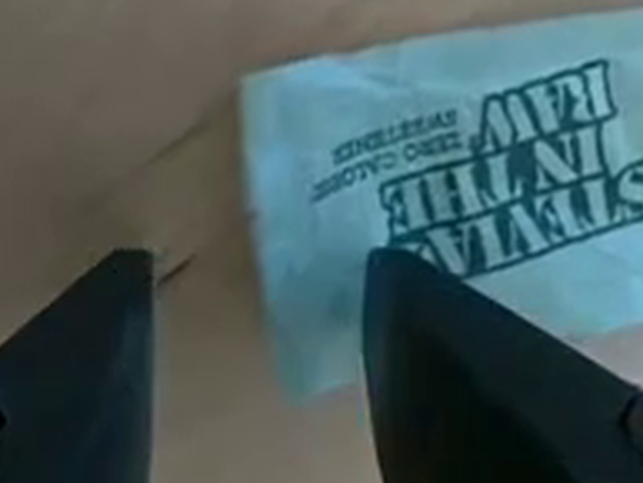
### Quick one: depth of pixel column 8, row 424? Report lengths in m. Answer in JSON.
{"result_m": 0.068}

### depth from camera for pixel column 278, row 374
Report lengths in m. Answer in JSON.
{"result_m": 0.115}

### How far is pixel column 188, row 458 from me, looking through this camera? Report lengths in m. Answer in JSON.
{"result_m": 0.116}

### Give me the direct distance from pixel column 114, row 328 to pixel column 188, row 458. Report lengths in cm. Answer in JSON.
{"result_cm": 3.5}

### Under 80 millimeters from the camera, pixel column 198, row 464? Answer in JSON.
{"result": false}

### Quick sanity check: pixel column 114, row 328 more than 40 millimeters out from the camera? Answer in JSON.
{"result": true}

